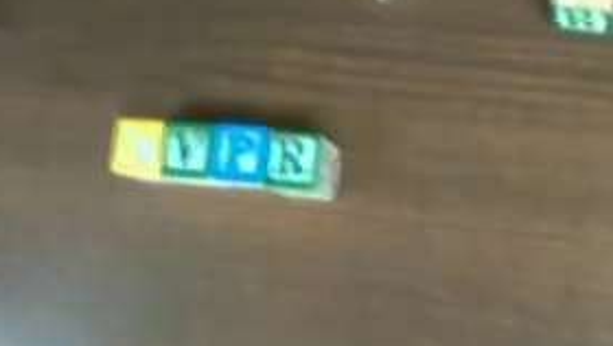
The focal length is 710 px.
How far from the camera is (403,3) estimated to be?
40.1cm

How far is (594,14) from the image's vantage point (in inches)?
13.43

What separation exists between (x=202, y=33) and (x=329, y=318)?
0.613 feet

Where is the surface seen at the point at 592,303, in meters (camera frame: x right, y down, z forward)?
(0.144, 0.065, 0.339)

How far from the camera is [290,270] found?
15.63 inches

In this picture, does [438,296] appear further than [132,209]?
No

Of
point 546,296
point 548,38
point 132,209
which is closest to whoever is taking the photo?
point 546,296

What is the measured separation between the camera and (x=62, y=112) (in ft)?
1.526

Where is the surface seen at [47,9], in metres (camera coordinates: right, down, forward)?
(-0.163, -0.104, 0.483)

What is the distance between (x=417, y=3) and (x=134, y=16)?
0.583 ft

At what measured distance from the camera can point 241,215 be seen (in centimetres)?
41.3

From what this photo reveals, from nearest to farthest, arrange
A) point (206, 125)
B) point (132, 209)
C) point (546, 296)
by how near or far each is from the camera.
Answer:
point (546, 296)
point (206, 125)
point (132, 209)

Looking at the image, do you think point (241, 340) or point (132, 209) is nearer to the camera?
point (241, 340)

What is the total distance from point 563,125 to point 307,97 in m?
0.144

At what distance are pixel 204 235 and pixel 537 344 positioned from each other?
0.195 metres

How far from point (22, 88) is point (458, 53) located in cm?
27.7

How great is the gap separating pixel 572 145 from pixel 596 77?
38mm

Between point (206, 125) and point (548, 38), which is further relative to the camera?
point (206, 125)

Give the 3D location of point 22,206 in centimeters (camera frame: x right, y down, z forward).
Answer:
(-17.2, 2.2, 46.3)

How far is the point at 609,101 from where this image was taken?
0.353 meters

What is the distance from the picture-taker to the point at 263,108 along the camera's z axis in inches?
16.51

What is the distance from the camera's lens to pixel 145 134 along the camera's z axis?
0.408m

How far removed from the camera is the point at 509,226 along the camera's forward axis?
0.360 m
